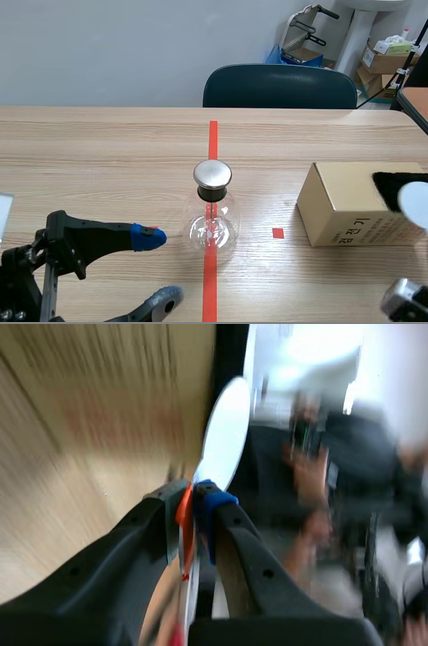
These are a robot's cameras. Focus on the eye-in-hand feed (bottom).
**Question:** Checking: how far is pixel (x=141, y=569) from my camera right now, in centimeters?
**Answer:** Approx. 7.7 cm.

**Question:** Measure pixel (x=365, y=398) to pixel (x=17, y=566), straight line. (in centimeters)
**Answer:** Approx. 267.0 cm.

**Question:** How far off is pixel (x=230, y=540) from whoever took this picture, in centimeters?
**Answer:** Approx. 7.6 cm.

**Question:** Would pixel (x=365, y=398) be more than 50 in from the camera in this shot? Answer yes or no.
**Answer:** Yes.

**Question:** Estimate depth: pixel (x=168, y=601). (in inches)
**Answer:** Approx. 18.3 in.

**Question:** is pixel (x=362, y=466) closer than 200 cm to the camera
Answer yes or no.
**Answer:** Yes.

